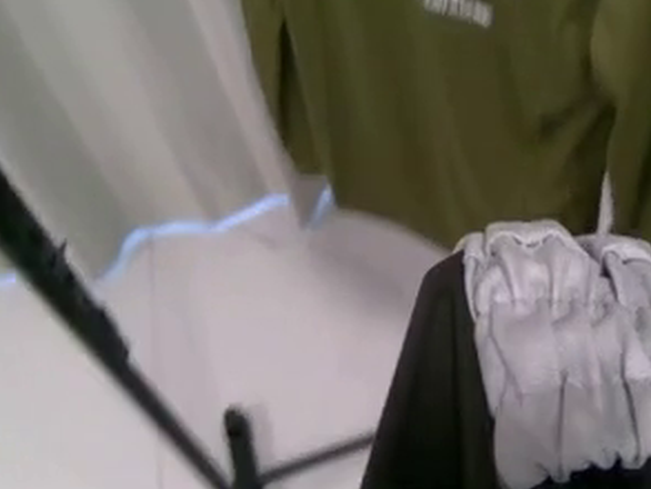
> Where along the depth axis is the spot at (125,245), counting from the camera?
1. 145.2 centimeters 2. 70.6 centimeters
1
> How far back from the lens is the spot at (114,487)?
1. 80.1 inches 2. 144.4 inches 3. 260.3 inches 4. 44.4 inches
4
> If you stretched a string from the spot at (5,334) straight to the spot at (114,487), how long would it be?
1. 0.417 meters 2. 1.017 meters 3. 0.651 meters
1
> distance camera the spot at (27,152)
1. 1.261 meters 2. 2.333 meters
1
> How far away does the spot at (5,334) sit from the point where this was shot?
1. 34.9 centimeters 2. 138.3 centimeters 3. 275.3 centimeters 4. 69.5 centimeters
2
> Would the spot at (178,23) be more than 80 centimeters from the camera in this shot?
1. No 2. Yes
2
